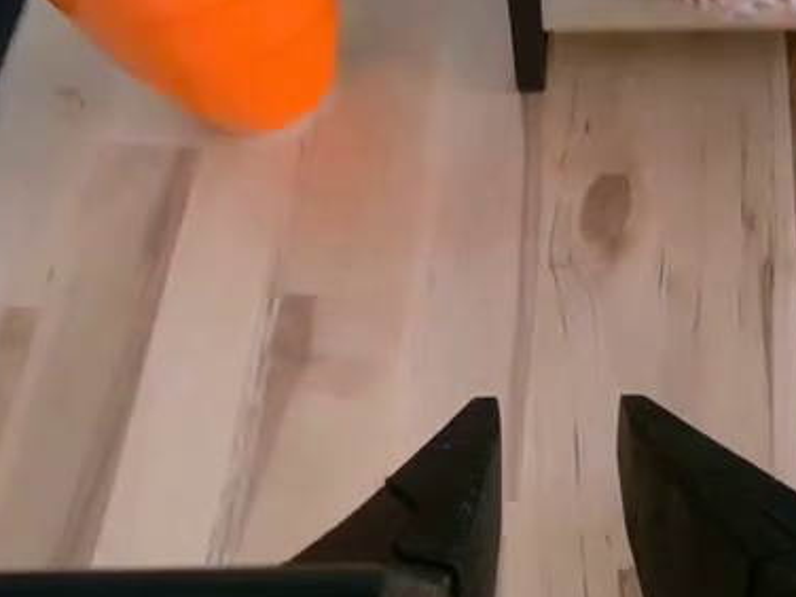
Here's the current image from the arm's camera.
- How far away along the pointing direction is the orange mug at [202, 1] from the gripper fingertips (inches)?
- 4.0 in
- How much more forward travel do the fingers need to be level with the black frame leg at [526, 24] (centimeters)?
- 13.8 cm
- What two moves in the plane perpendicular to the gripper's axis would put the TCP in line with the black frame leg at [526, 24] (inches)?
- left 0.1 in, up 2.5 in
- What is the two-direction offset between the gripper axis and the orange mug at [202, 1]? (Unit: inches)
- left 3.5 in, up 2.7 in
